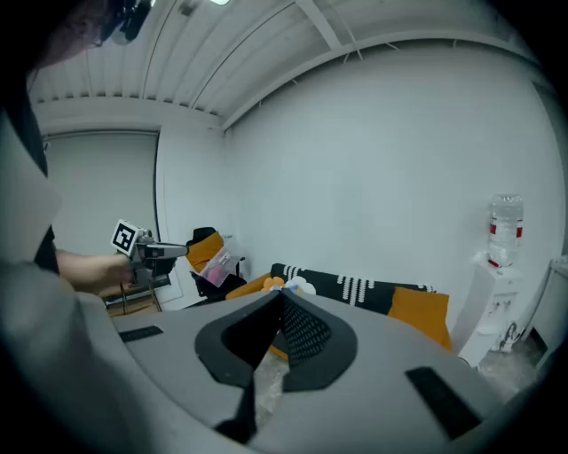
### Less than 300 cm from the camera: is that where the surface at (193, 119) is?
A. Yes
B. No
A

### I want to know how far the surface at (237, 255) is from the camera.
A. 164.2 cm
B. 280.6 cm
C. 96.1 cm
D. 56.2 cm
A

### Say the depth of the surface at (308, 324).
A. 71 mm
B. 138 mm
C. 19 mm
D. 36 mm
A

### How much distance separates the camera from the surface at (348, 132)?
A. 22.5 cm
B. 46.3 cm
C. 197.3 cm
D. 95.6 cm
D

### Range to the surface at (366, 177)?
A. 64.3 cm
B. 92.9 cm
B

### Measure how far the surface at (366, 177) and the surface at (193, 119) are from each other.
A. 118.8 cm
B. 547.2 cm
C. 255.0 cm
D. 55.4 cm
C

